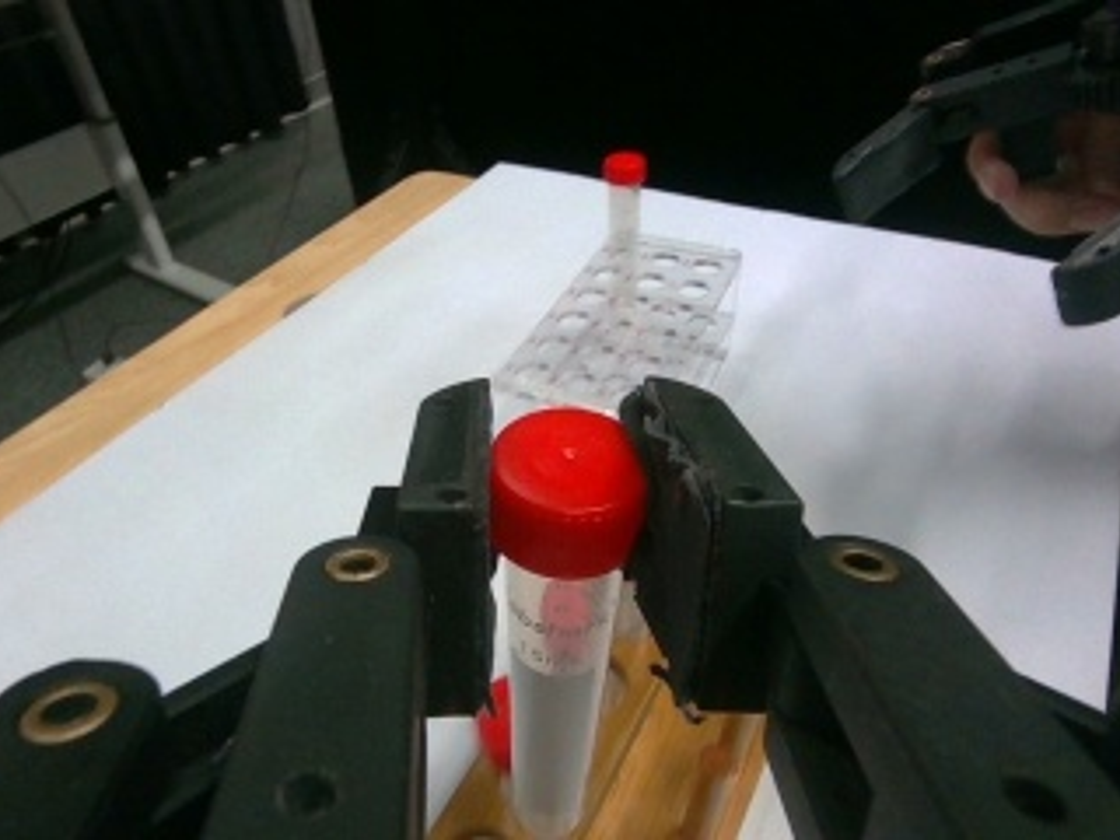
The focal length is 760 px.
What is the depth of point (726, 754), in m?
0.254
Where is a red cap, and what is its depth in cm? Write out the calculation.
Location: (568, 498)
Edges: (568, 411), (568, 579)
Span in the image = 579 − 411 = 168 px
Real span ≈ 2.0 cm
Distance = focal length × real span / span in the image = 760 × 2.0 / 168 = 9.0 cm
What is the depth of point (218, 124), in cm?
237.3
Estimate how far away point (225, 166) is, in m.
2.431
